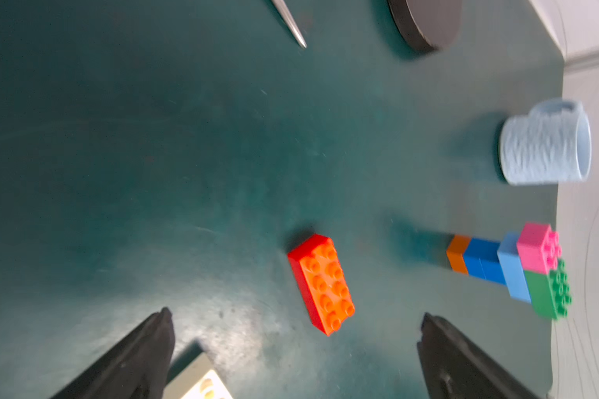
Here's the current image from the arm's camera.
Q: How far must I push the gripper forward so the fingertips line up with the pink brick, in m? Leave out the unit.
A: 0.129
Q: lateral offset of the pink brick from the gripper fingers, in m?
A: 0.224 to the right
